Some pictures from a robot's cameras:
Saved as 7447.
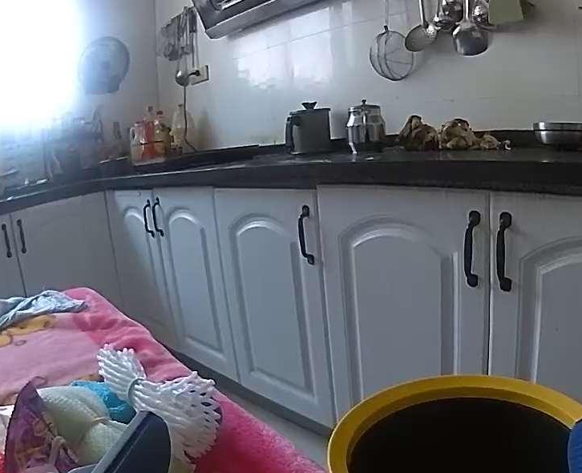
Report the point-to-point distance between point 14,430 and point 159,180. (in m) 1.334 m
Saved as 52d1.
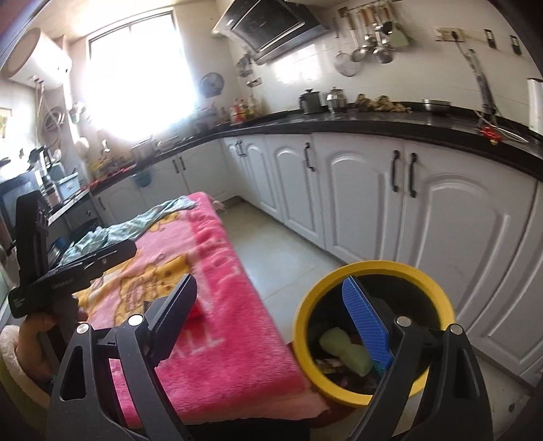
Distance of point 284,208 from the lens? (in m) 1.264 m
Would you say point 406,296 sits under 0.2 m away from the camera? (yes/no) no
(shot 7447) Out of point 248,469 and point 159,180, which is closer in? point 248,469
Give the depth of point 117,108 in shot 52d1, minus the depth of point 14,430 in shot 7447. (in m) 1.244 m
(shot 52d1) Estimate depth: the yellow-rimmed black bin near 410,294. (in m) 0.319 m
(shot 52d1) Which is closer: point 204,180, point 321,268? point 321,268
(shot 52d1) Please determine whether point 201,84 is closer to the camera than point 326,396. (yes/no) no
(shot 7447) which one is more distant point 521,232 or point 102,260 point 102,260
